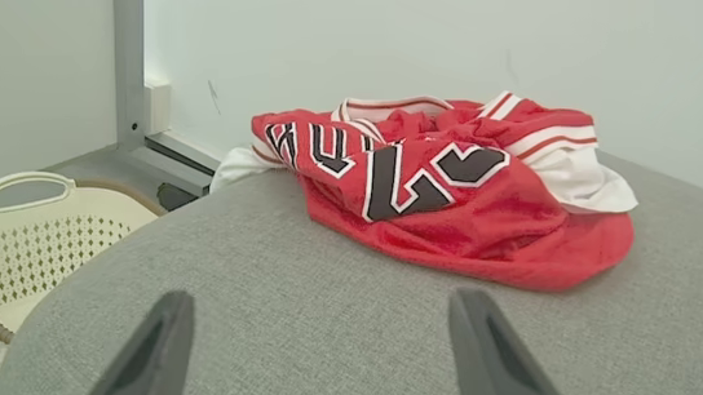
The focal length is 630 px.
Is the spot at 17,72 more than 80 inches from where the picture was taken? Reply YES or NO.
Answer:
NO
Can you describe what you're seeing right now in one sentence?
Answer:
A crumpled red garment with white trim and black lettering lies on a grey surface in front of pale walls, with a cream perforated basket at the left.
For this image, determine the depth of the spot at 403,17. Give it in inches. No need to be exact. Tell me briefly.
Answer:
Around 33 inches.
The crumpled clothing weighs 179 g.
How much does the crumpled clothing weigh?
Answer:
The crumpled clothing weighs 179 g.
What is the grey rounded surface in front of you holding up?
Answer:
A crumpled piece of clothing
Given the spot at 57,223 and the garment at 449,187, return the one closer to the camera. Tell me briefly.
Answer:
Closer: the garment at 449,187
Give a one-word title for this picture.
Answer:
Laundry
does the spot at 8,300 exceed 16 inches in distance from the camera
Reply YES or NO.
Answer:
YES
